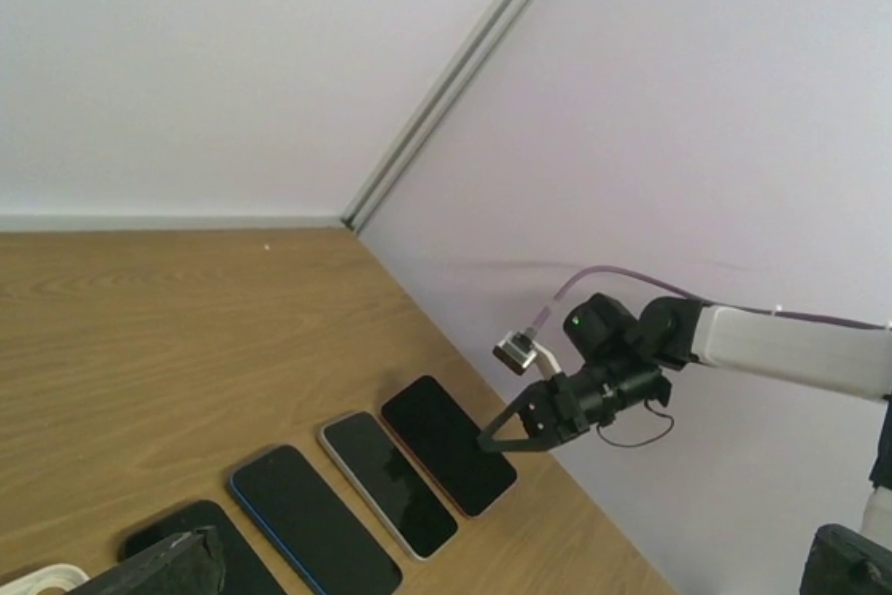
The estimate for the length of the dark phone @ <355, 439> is 0.14 m.
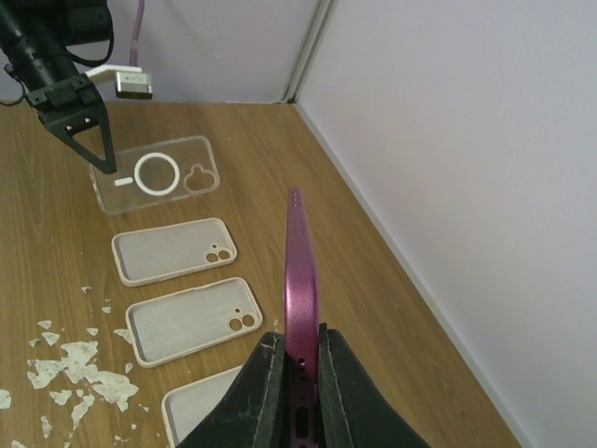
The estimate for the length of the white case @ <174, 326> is 0.15 m.
